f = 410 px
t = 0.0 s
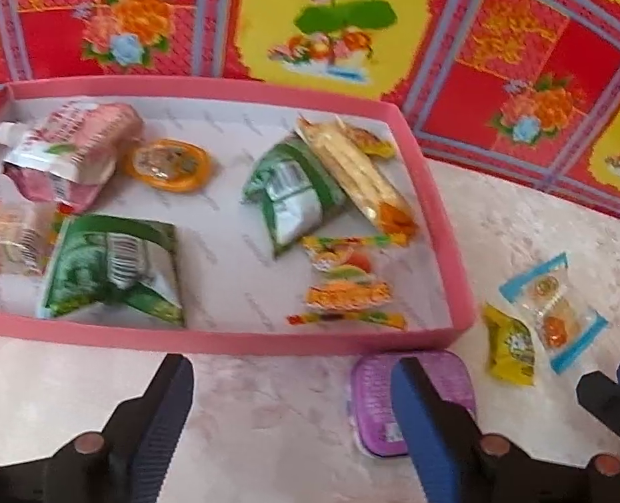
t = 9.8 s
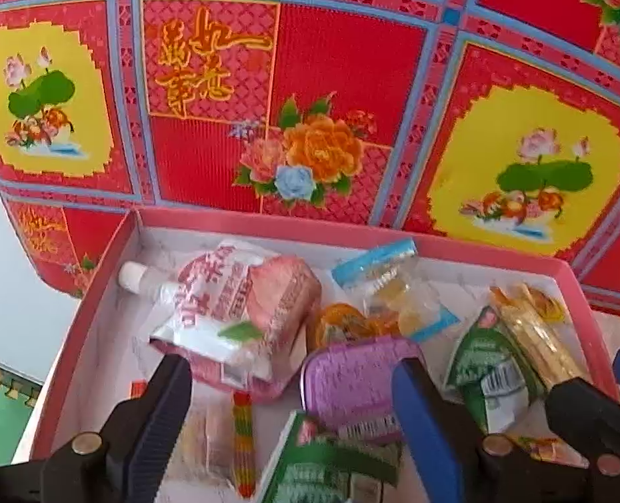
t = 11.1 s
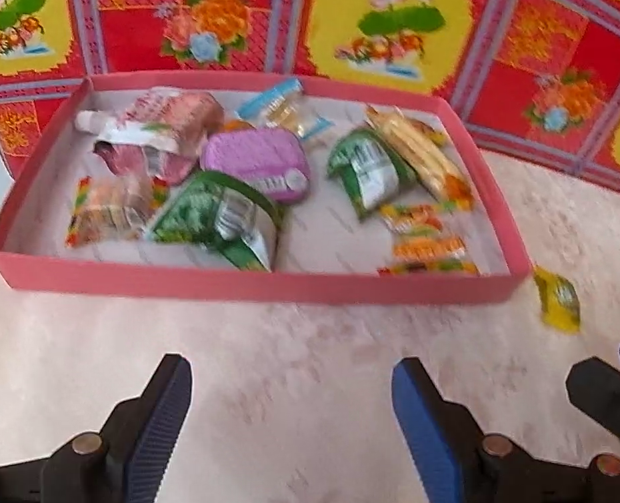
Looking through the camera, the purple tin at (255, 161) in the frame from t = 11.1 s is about 0.221 meters away.
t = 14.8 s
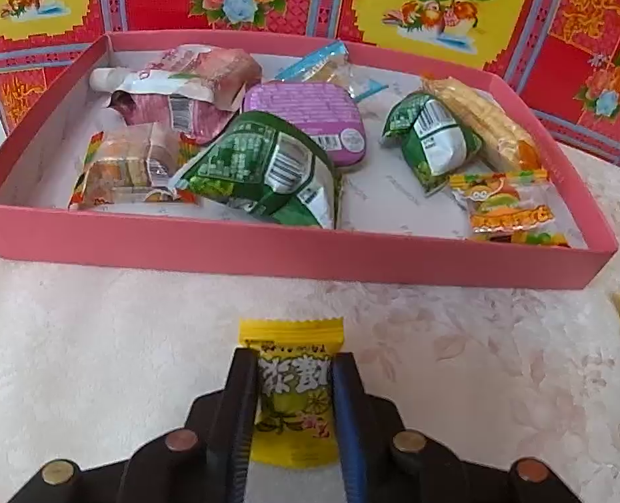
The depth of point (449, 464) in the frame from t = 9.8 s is 0.072 meters.
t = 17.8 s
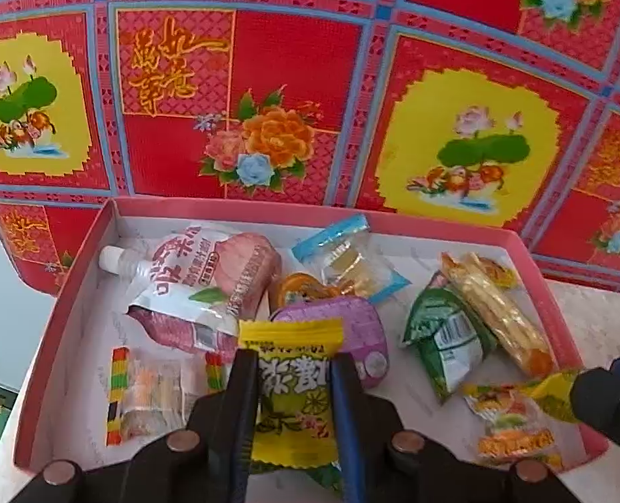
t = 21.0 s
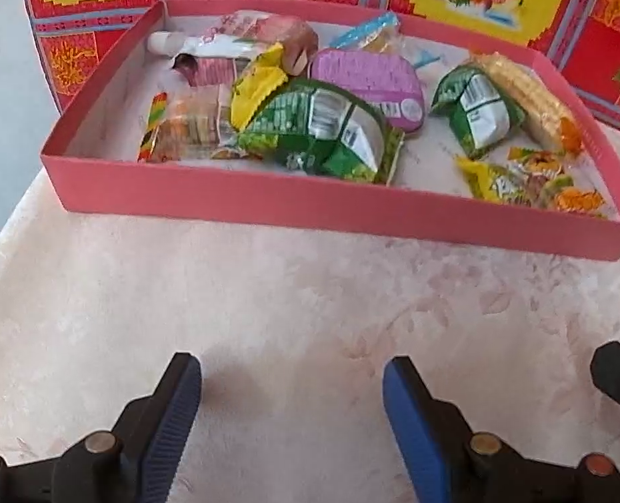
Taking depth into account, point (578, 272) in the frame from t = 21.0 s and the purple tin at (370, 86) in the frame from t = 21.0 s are 0.138 meters apart.
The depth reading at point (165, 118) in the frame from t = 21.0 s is 0.164 meters.
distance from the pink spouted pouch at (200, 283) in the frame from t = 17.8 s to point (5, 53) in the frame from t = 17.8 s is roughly 0.194 meters
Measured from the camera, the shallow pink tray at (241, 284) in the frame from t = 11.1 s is 0.178 meters away.
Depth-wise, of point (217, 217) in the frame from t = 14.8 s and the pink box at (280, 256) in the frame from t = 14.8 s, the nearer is the pink box at (280, 256) in the frame from t = 14.8 s.
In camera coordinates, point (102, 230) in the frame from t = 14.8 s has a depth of 0.126 meters.
